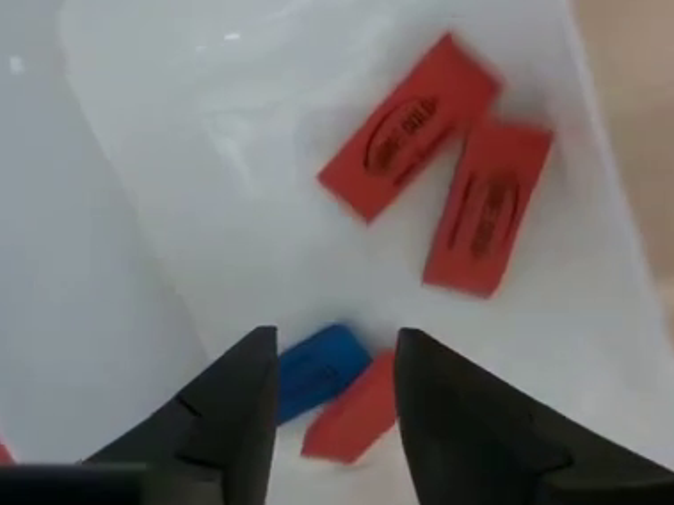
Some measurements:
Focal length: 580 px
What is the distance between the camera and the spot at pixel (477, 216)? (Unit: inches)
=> 6.0
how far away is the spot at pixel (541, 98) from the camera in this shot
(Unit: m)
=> 0.152
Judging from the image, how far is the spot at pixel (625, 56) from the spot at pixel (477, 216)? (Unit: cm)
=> 5.2
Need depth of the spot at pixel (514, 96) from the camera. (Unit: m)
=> 0.152
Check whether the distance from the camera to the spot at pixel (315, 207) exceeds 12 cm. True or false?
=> True.
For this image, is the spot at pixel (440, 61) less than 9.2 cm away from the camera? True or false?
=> False.
